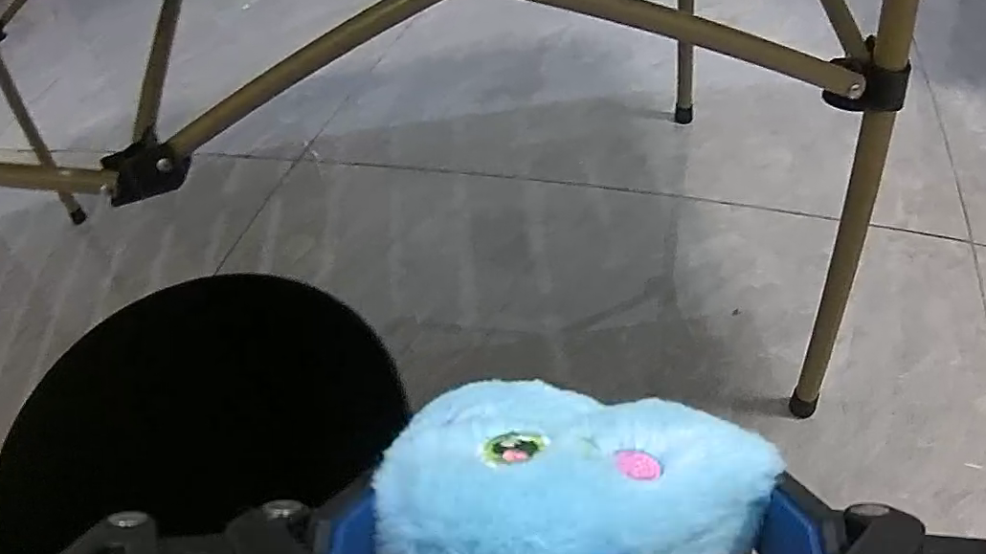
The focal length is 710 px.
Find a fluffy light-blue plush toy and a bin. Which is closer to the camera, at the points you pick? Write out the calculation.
Fluffy light-blue plush toy: pixel (567, 517), depth ≈ 10.7 cm
Bin: pixel (193, 392), depth ≈ 34.9 cm
Depths: 10.7 < 34.9
Closer: fluffy light-blue plush toy
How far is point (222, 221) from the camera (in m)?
0.760
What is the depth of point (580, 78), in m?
0.913
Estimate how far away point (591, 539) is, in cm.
10.6
